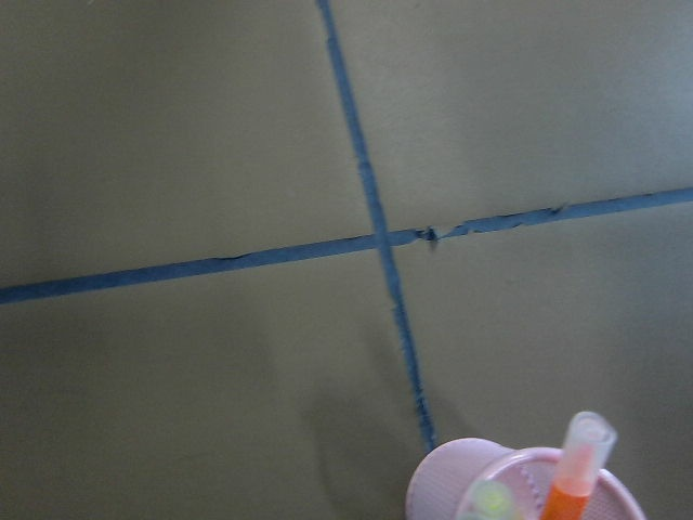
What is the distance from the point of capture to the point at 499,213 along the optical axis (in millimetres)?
355

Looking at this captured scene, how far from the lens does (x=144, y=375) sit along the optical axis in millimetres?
304

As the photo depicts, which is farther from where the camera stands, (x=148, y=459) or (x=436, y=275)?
(x=436, y=275)

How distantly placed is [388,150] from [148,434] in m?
0.24

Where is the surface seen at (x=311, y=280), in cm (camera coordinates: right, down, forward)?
(-2.3, 1.1, 33.0)

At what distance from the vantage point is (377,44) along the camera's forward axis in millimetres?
383

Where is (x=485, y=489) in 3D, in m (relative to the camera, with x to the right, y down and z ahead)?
(0.059, 0.096, 0.213)

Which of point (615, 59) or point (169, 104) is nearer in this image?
point (169, 104)

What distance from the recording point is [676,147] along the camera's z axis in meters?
0.39

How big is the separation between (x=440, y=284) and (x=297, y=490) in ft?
0.51

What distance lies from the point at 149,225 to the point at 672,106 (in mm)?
404

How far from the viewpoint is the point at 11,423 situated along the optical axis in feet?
0.95

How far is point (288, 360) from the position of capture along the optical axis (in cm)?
31.5

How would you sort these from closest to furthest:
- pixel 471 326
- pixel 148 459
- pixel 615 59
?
pixel 148 459 < pixel 471 326 < pixel 615 59

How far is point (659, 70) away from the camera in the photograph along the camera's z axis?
0.40 m

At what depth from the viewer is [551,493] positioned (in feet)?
0.72

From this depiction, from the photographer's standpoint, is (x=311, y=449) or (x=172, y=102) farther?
(x=172, y=102)

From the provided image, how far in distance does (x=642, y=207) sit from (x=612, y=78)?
0.11 metres

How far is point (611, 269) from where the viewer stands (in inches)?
13.91

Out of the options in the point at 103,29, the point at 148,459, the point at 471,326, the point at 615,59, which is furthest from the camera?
the point at 615,59

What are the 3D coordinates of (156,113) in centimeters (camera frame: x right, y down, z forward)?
(-13.2, -10.4, 35.0)

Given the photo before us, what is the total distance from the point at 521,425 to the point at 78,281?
29.3 cm

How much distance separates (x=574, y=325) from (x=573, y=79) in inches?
7.64
